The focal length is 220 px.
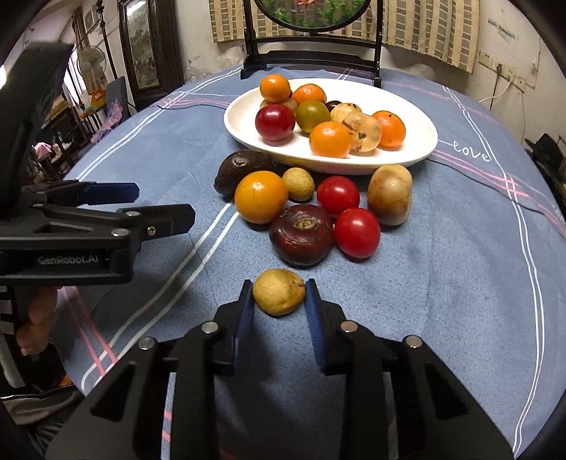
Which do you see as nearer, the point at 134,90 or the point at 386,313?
the point at 386,313

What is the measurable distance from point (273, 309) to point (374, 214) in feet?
0.301

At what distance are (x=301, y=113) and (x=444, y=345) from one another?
0.779ft

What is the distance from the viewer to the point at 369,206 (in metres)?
0.141

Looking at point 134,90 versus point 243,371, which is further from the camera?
point 134,90

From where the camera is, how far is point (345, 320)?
84mm

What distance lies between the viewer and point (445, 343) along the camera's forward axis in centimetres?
9.2

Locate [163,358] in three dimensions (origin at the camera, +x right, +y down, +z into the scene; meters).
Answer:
(-0.043, 0.048, 0.062)

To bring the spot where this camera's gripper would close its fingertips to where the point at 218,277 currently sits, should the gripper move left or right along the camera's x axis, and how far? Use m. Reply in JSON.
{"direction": "left", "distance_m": 0.041}

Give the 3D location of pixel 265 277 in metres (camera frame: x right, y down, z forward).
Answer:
(-0.008, 0.025, 0.113)

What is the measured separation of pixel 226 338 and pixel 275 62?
64.0 cm

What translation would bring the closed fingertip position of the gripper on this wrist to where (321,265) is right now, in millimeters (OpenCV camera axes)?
(25, -15, 6)

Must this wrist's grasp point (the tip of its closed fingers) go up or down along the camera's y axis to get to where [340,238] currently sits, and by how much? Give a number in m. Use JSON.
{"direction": "up", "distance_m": 0.032}

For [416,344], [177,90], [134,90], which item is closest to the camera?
[416,344]

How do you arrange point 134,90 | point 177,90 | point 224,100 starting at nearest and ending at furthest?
point 224,100, point 177,90, point 134,90

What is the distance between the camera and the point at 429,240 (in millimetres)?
138

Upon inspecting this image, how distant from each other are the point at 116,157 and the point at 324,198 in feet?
1.080

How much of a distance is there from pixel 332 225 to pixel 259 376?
0.100 metres

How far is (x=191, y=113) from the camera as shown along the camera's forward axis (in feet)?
1.022

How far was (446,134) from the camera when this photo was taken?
0.236 metres

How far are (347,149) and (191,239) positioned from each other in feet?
0.483

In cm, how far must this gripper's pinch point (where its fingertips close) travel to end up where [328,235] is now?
4.4

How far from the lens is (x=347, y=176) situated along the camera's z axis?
182 mm

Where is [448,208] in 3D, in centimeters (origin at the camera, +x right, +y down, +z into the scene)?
(15.3, -2.0, 15.5)

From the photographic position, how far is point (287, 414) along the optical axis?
81 millimetres

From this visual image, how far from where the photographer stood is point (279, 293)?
0.106 metres

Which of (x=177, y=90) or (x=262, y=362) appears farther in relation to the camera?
(x=177, y=90)
